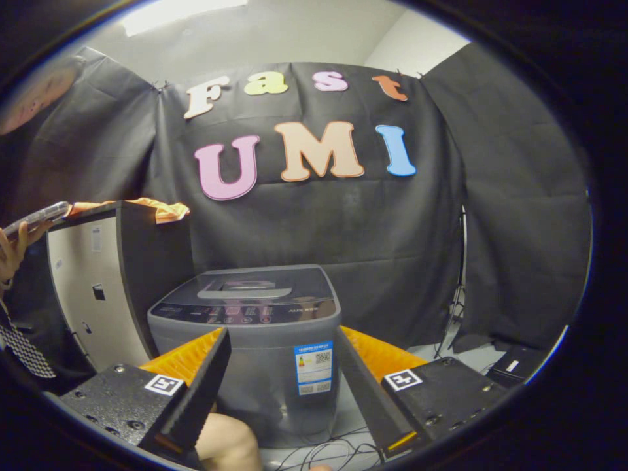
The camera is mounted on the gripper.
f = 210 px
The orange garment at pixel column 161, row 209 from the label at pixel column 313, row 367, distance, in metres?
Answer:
around 0.562 metres
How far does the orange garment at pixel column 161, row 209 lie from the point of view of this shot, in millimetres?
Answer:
around 441 millimetres
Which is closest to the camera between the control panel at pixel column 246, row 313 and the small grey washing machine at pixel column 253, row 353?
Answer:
the small grey washing machine
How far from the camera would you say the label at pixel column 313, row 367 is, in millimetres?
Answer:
around 371 millimetres
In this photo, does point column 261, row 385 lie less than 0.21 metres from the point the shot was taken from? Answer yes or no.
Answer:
no
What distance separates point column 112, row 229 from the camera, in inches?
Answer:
around 11.4 inches
